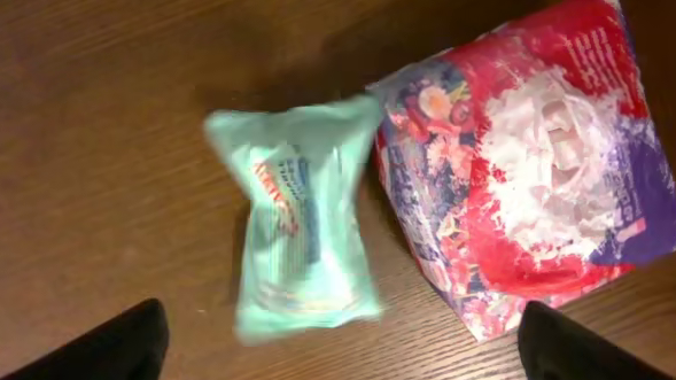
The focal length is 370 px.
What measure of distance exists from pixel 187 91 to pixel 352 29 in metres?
0.101

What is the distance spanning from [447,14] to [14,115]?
0.251 meters

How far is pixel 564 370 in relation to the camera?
2.99 inches

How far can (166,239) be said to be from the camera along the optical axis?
0.215 metres

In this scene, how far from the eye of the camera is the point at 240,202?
0.216 metres

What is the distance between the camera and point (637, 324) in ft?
0.789

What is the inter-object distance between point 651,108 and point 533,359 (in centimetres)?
22.5

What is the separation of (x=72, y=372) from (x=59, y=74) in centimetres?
20.1

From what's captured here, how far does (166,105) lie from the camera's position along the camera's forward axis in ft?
0.686

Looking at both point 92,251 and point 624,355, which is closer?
point 624,355

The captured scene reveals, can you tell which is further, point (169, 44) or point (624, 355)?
point (169, 44)

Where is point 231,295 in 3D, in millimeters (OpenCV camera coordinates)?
(-63, 62, 220)

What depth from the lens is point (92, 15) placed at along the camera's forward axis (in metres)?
0.202

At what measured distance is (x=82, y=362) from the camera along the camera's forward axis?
67 mm

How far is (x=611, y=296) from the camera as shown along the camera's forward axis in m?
0.238

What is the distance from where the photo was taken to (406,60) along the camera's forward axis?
21.6 cm

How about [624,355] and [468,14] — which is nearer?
[624,355]

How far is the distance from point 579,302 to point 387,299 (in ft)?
0.409

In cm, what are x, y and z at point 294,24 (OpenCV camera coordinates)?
(-2.5, -9.4, 21.0)

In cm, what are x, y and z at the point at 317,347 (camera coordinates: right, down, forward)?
(-1.2, 9.5, 22.6)

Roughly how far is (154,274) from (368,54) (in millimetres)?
179
